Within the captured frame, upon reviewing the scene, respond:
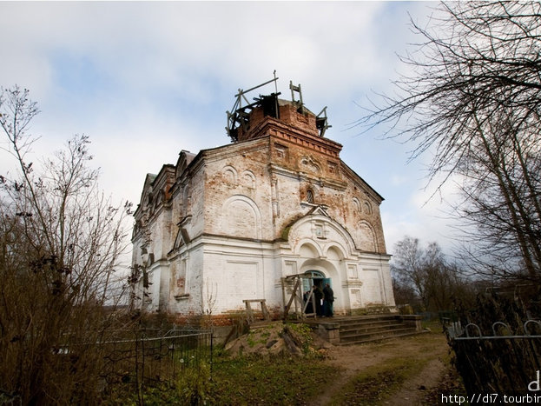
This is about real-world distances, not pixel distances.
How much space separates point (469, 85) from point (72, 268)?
5004 mm

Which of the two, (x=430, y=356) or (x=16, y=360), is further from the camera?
(x=430, y=356)

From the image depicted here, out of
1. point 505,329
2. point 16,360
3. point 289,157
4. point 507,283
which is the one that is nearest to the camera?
point 16,360

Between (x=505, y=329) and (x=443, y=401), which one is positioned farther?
(x=443, y=401)

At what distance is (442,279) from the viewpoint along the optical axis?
91.1 feet

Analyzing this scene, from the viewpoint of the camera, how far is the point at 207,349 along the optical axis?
10.8m

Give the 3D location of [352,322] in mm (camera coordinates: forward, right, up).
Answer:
(12594, 3428, -4998)

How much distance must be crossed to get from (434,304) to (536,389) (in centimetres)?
2860

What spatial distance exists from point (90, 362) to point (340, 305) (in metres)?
13.9

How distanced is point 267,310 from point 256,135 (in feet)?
33.1

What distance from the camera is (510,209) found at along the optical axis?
14.8 feet

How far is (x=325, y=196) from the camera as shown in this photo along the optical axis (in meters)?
17.5

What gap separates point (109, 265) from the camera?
13.7 feet

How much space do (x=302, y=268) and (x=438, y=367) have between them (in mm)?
8003

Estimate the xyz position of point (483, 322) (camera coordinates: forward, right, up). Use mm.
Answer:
(4295, 3042, -1701)

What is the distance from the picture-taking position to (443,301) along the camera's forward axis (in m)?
26.9

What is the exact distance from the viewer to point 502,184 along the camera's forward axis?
4.45m

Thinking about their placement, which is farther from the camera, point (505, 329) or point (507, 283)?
point (507, 283)

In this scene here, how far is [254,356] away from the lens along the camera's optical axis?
9.22 m

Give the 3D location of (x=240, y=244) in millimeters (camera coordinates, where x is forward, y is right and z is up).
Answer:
(13478, -1372, -1877)

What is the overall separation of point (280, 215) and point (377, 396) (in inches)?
391

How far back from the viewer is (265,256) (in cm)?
1405

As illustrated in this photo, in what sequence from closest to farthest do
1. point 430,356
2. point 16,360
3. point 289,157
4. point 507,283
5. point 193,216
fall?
point 16,360
point 507,283
point 430,356
point 193,216
point 289,157
